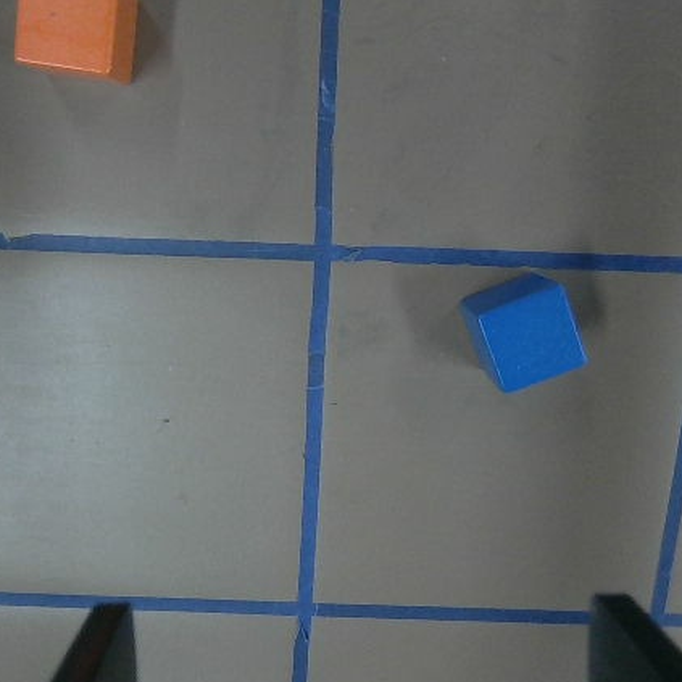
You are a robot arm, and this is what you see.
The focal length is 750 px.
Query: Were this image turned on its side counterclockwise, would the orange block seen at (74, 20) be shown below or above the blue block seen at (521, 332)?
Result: below
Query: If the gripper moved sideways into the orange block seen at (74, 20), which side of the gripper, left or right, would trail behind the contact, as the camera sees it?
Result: right
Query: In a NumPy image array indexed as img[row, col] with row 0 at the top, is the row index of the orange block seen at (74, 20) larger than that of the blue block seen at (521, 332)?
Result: no
